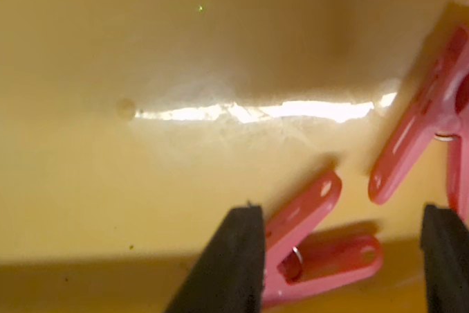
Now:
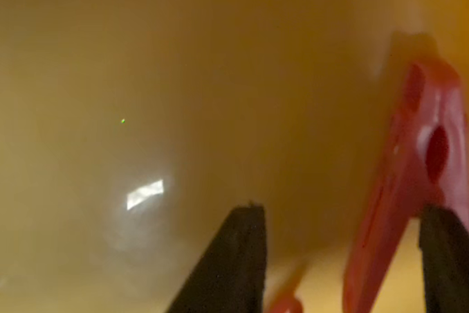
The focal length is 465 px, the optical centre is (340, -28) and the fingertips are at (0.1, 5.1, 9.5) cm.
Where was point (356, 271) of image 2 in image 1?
[383, 168]
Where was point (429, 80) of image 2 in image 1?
out of view
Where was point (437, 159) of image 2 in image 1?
[464, 95]
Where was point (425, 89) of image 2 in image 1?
[466, 45]
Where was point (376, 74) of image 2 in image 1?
[431, 25]
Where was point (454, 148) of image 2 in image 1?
out of view
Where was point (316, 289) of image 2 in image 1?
[352, 169]
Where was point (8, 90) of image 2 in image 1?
out of view
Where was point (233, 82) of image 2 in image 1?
[325, 7]
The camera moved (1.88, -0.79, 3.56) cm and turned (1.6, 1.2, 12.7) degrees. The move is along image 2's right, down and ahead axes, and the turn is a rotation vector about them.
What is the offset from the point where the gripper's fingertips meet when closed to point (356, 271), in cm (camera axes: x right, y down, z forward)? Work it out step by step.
In image 1: (383, 168)
Lens distortion: small
Without the rotation = (383, 168) rotated by (-1.6, -1.2, -12.7) degrees = (418, 169)
Disparity in y = 169 − 271 = -102 px
Pixels from centre = 169 − (-28) = 197 px
Depth = (focal length × move down − pixels from centre × move ahead) ÷ disparity = (465 × (-0.79) − 197 × 3.56) ÷ (-102) = (-367.35 − 701.32) ÷ (-102) = -1068.67 ÷ (-102) = 10.5 cm
Right of the camera ≈ 0.4 cm
Down from the camera ≈ 6.3 cm
Offset = (right, down, depth) − fingertips = (0.4, 6.3, 10.5) − (0.1, 5.1, 9.5) = (0.3, 1.2, 1.0) cm
Between the fingers? maybe
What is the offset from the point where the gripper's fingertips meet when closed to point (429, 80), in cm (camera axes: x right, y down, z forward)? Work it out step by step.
In image 1: out of view, so can't triangulate
Depth ≈ 9.9 cm
Right of the camera ≈ 1.9 cm
Down from the camera ≈ 2.1 cm
Offset = (right, down, depth) − fingertips = (1.9, 2.1, 9.9) − (0.1, 5.1, 9.5) = (1.8, -3.0, 0.4) cm
Between the fingers? no
